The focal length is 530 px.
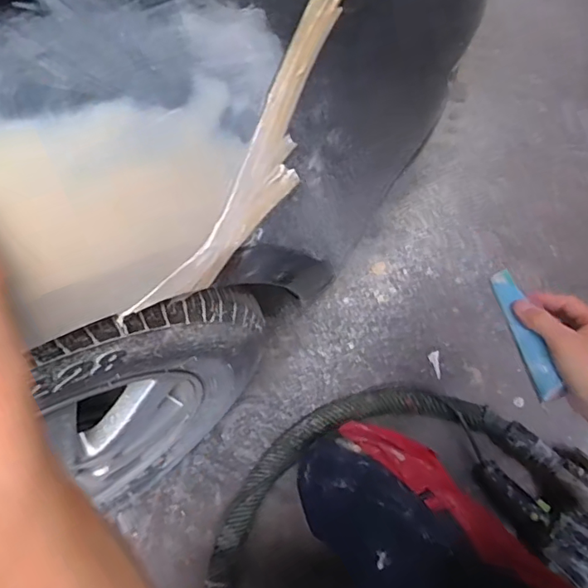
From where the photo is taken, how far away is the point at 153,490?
0.89 m

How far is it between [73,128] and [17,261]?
71mm

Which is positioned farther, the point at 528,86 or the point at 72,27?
the point at 528,86

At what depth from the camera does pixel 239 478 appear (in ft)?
2.92

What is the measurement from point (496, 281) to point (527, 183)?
0.54 meters

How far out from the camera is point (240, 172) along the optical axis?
14.20 inches

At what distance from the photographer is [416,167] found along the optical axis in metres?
1.03

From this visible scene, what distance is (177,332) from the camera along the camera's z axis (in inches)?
18.99

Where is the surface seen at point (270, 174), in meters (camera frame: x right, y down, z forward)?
(-0.017, -0.089, 0.393)

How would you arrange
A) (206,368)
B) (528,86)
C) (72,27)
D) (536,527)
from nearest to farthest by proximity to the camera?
(72,27) < (206,368) < (536,527) < (528,86)

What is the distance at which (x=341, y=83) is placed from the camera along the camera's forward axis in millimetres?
415

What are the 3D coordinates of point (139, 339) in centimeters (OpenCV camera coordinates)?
(-13.0, 3.8, 44.9)

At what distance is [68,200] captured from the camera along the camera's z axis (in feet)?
0.90

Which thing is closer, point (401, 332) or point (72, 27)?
point (72, 27)

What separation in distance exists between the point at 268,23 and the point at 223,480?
74.7 centimetres

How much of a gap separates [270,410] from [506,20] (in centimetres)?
93.8

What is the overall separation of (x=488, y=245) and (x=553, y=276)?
131 millimetres

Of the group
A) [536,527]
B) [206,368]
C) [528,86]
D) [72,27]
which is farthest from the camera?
[528,86]

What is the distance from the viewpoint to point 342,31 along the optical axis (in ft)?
1.24

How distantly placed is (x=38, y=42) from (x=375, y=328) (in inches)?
30.39

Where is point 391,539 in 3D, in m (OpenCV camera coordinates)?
(0.117, 0.292, 0.618)

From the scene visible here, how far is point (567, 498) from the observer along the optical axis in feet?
2.50

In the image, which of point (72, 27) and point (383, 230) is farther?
point (383, 230)
